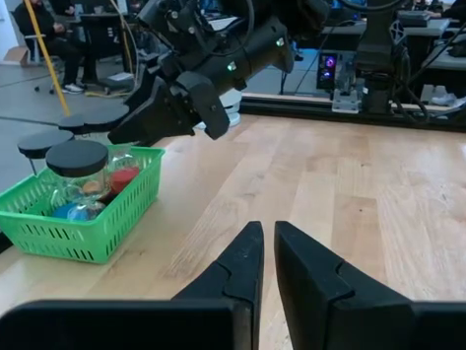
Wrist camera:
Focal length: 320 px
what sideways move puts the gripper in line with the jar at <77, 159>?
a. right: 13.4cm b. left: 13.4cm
b. left: 13.4cm
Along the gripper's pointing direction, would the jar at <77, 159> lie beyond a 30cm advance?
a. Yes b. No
b. No
